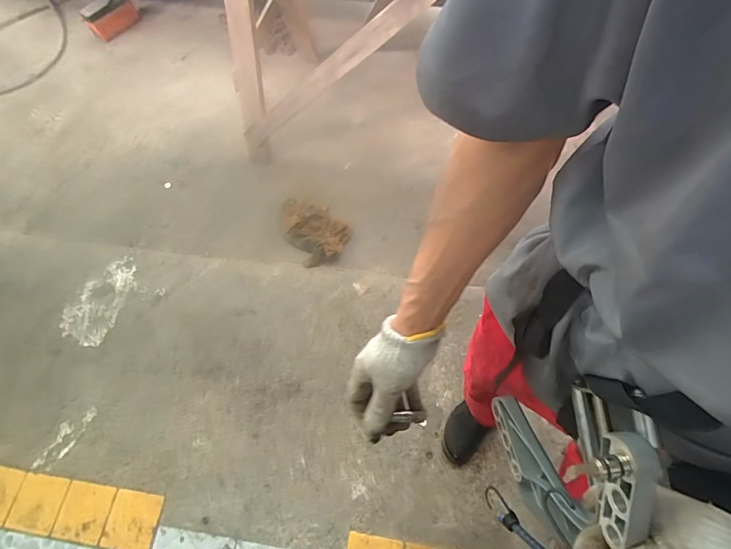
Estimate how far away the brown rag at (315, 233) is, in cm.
164.7
